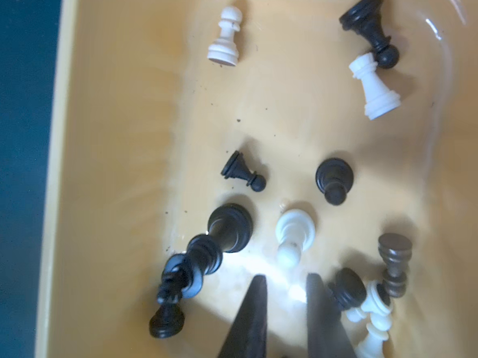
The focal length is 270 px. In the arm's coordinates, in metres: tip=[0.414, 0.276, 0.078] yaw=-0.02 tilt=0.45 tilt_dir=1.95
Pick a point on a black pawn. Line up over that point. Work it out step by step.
Black pawn: at (236, 170)
Spot straight below the gripper: (294, 240)
Gap right in the image ≈ -0.032 m
Gap up in the image ≈ 0.032 m
Image right, in the arm's axes = (cos(yaw), sin(yaw)) = (cos(-0.02), sin(-0.02)) = (1.000, -0.020)
Image up, in the arm's axes = (-sin(yaw), cos(yaw)) = (0.020, 1.000)
Move = gap right × image right + gap up × image up = -0.032 × (1.000, -0.020) + 0.032 × (0.020, 1.000) = (-0.031, 0.033) m
Goal = tip + move = (0.414, 0.276) + (-0.031, 0.033) = (0.383, 0.309) m
Distance to move = √((-0.031)² + 0.033²) = 0.045 m
Lined up already (within 0.02 m)? 0.045 ≥ 0.02, so no
